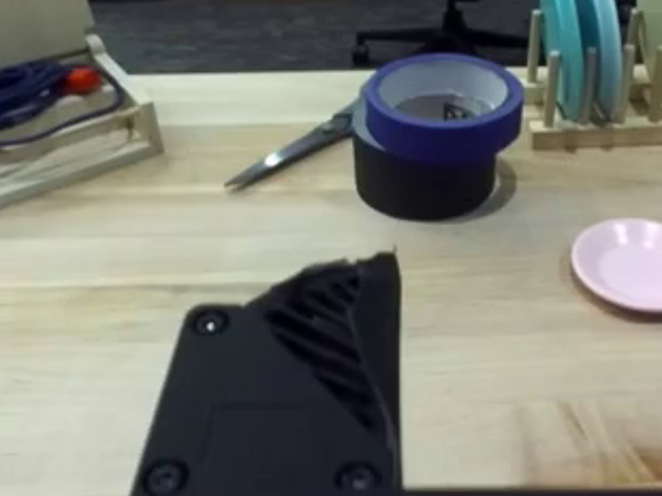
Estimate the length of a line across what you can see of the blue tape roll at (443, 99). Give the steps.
Real size ~ 9.1 cm
Opposite edges: (366, 107), (519, 107)
Size in the image = 519 - 366 = 153 px
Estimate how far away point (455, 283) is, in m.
0.443
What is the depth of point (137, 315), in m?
0.425
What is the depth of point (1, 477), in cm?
34.3
